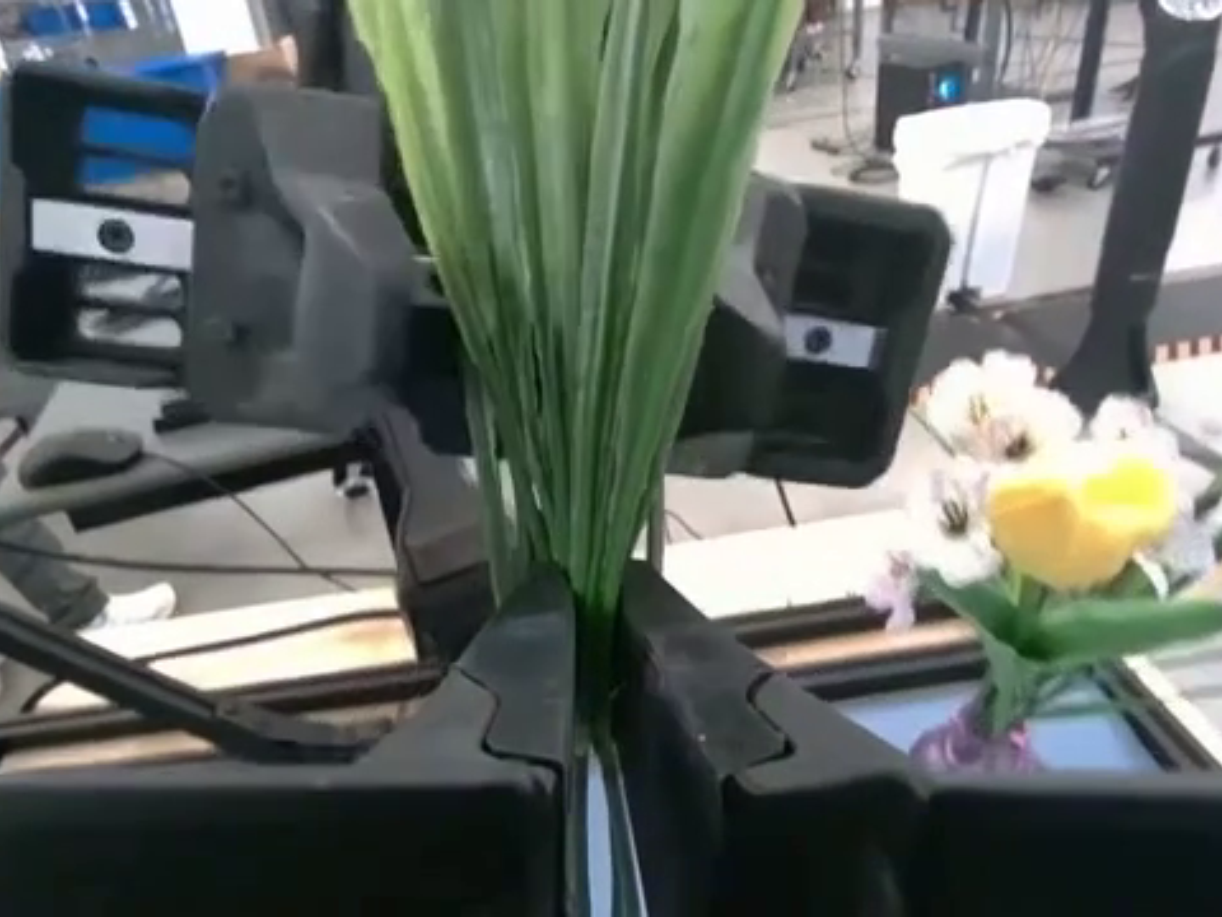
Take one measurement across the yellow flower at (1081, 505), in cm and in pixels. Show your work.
Actual span ~ 3.2 cm
Opposite edges: (1071, 449), (1097, 584)
Apparent span = sqrt((1097 - 1071)**2 + (584 - 449)**2) = 137 px
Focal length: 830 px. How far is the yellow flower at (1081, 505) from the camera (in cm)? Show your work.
Distance from the camera = focal length * actual span / apparent span = 830 * 3.2 / 137 = 19.4 cm
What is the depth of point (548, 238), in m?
0.099
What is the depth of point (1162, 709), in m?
0.453
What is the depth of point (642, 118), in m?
0.092
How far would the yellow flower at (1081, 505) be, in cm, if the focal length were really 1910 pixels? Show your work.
Distance from the camera = focal length * actual span / apparent span = 1910 * 3.2 / 137 = 44.6 cm
